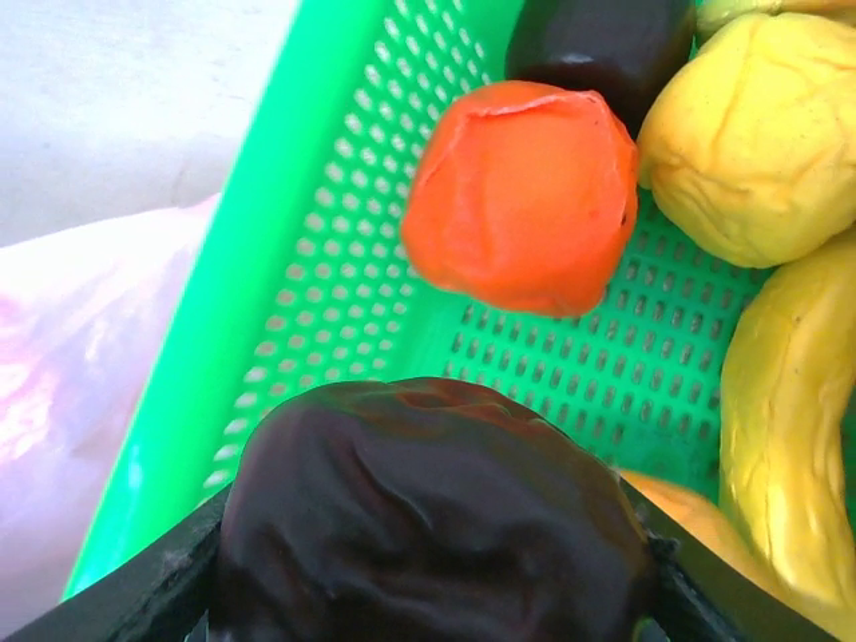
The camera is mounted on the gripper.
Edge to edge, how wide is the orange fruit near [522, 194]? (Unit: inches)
2.5 inches
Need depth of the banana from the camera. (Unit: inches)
5.8 inches
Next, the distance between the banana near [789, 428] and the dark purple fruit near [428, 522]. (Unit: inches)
5.2 inches
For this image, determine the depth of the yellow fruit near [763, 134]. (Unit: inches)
5.3 inches
